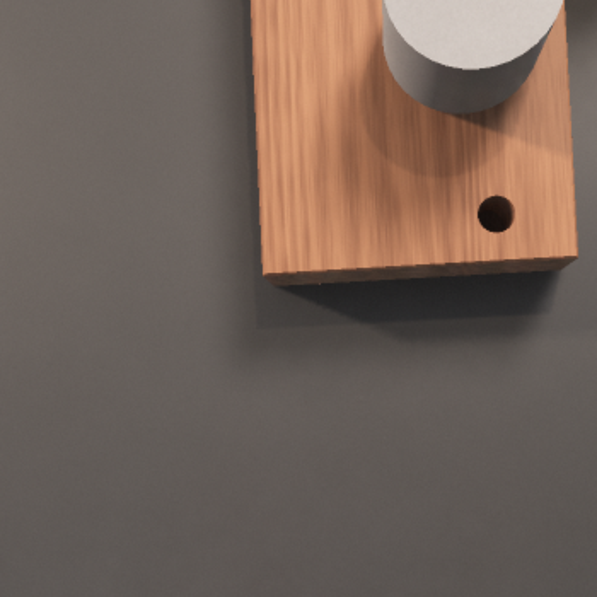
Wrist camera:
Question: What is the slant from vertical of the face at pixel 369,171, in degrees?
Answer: 90 degrees.

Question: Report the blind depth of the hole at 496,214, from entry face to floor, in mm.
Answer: 16 millimeters.

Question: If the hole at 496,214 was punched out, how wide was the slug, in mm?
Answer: 8 millimeters.

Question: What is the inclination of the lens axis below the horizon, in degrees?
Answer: 81 degrees.

